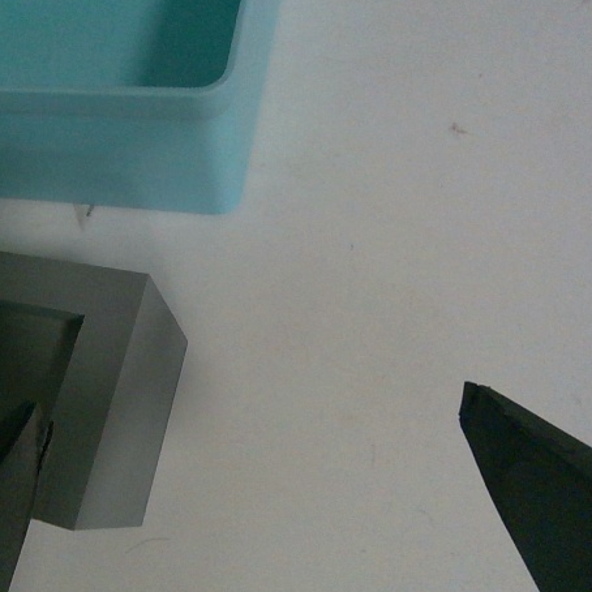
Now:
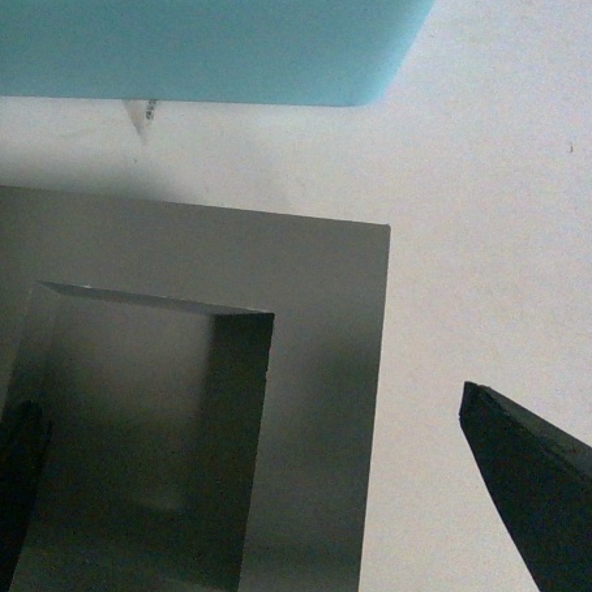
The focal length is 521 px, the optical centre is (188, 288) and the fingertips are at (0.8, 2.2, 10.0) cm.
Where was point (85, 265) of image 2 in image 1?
out of view
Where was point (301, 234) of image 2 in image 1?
[104, 276]
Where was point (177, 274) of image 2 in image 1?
[43, 294]
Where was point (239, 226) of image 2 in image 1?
[77, 271]
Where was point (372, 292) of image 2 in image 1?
[131, 307]
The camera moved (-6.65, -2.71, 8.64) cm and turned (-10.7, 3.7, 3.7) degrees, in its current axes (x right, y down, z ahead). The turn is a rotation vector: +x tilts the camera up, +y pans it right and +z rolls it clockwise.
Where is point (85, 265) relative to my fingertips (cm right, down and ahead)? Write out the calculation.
In image 1: out of view, so can't triangulate
Estimated depth ≈ 10.6 cm
Right of the camera = (x - centre x) × depth / focal length = (85 - 188) × 10.6 / 521 = -2.1 cm
Down from the camera = (y - centre y) × depth / focal length = (265 - 288) × 10.6 / 521 = -0.5 cm
From the fingertips = (right, down, depth) - fingertips = (-2.1, -0.5, 10.6) - (0.8, 2.2, 10.0) = (-2.9, -2.7, 0.6) cm
Would the fingertips close on that exact spot? no
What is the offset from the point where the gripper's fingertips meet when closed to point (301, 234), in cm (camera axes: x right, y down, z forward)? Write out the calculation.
In image 1: (104, 276)
Lens distortion: small
With the camera's turn undone = (104, 276) rotated by (10.7, -3.7, -3.7) degrees = (63, 183)
Shift in x = 63 - 301 = -238 px
Pixels from centre = 63 - 188 = -125 px
Depth = (focal length × move right - pixels from centre × move ahead) / shift = (521 × (-6.65) - (-125) × 8.64) / (-238) = (-3464.65 - (-1080)) / (-238) = -2384.65 / (-238) = 10.0 cm
Right of the camera = (x - centre x) × depth / focal length = (301 - 188) × 10.0 / 521 = 2.2 cm
Down from the camera = (y - centre y) × depth / focal length = (234 - 288) × 10.0 / 521 = -1.0 cm
From the fingertips = (right, down, depth) - fingertips = (2.2, -1.0, 10.0) - (0.8, 2.2, 10.0) = (1.4, -3.2, 0.0) cm
Would the fingertips close on that exact spot? no
